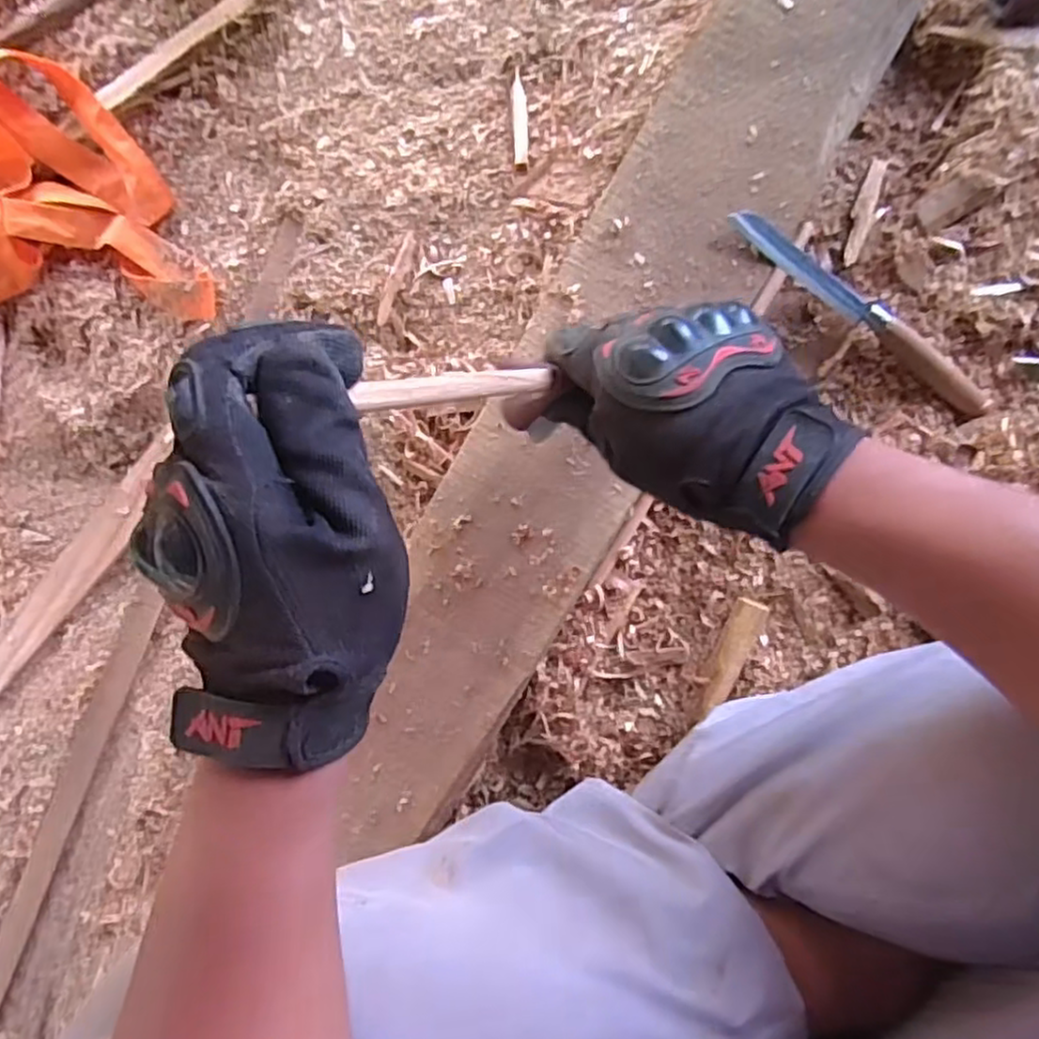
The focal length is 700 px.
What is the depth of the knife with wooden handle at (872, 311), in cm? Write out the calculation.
Endpoints: (736, 212), (986, 411)
Physical span: about 20.8 cm
Span in pixels = sqrt((986 - 736)^2 + (411 - 212)^2) = 320 px
Depth = focal length * physical span / span in pixels = 700 * 20.8 / 320 = 45.5 cm
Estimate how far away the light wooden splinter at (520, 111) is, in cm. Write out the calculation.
Endpoints: (517, 67), (522, 169)
Physical span: about 7.9 cm
Span in pixels = sqrt((522 - 517)^2 + (169 - 67)^2) = 102 px
Depth = focal length * physical span / span in pixels = 700 * 7.9 / 102 = 54.2 cm
